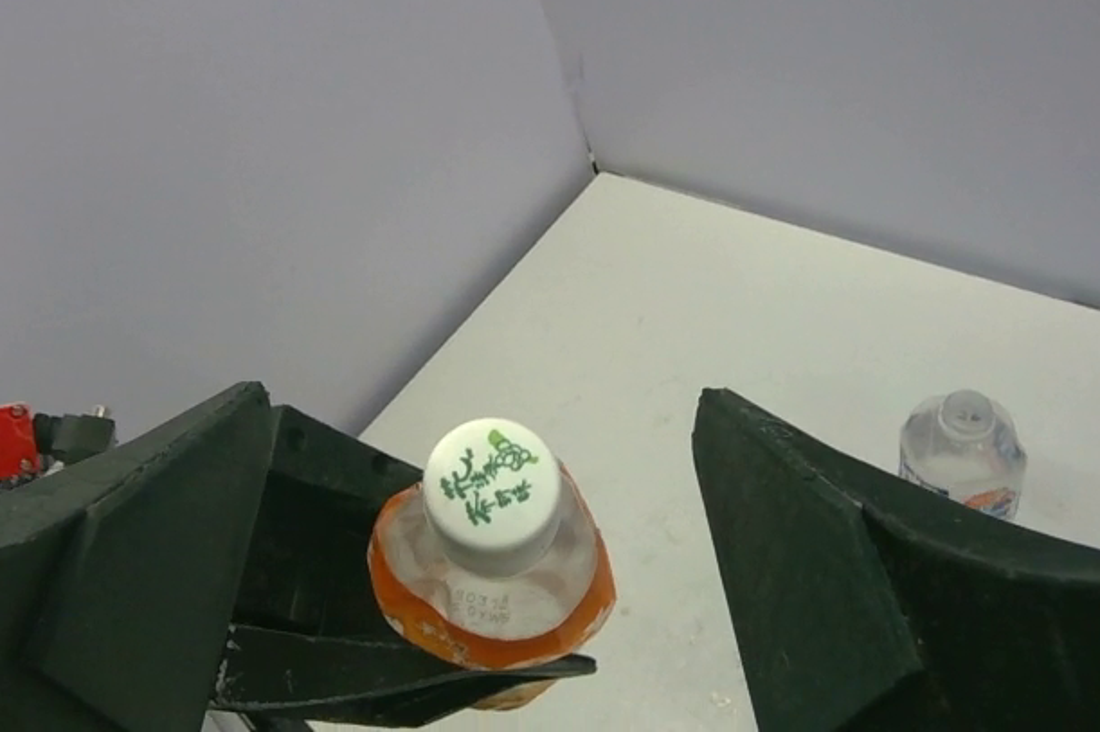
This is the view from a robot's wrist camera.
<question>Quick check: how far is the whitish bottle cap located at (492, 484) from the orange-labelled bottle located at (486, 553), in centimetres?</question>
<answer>The distance is about 1.4 centimetres.</answer>
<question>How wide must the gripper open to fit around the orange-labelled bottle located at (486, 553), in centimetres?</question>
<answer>6.2 centimetres, roughly.</answer>
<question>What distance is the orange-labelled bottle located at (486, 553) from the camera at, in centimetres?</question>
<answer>It's roughly 16.4 centimetres from the lens.</answer>
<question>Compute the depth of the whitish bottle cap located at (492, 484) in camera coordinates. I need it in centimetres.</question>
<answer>16.5 centimetres or so.</answer>
